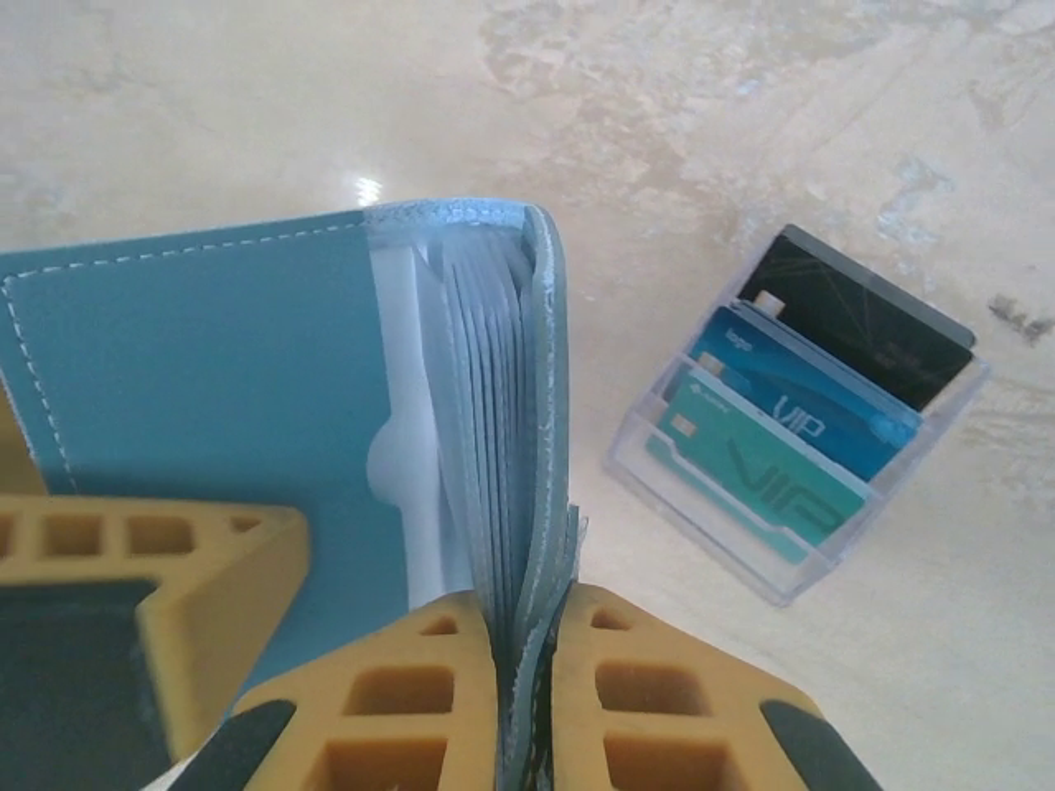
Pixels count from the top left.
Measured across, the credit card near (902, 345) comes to 0.036 meters.
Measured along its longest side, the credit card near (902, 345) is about 0.088 meters.
